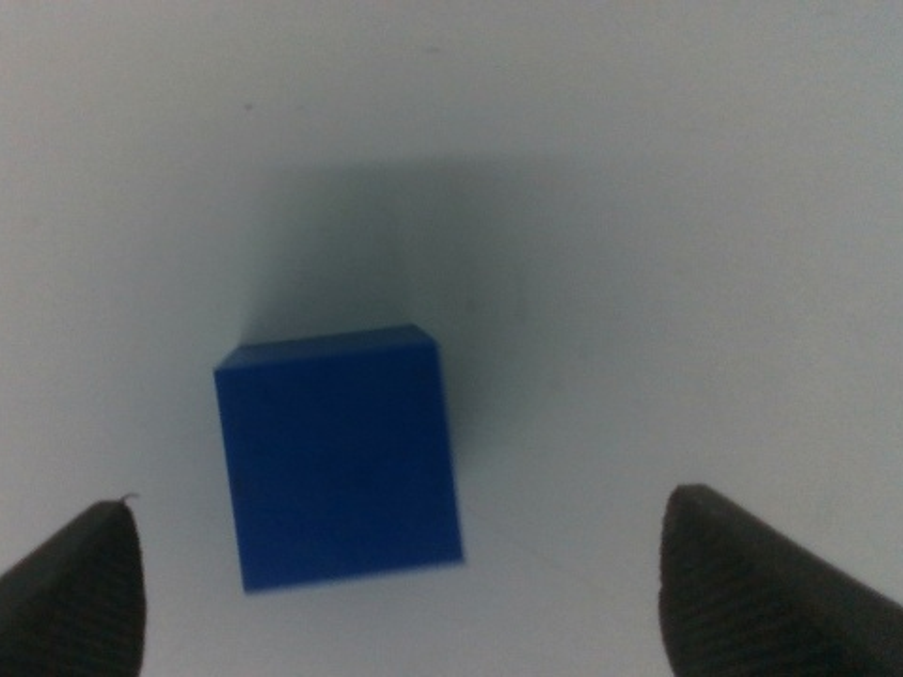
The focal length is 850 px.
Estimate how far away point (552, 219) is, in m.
0.233
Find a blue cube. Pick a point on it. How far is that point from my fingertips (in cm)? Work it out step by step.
Where the fingertips would meet: at (399, 561), depth: about 11.9 cm
Blue cube: at (339, 457), depth: about 18.1 cm
Forward = object depth - fingertip depth = 18.1 - 11.9 = 6.2 cm
Right of the fingertips: about -1.1 cm
Down from the fingertips: about -0.6 cm
Straight-line distance = sqrt(forward^2 + right^2 + down^2) = sqrt(6.2^2 + (-1.1)^2 + (-0.6)^2) = 6.3 cm
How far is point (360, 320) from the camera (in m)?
0.231
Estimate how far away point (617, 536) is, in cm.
24.2
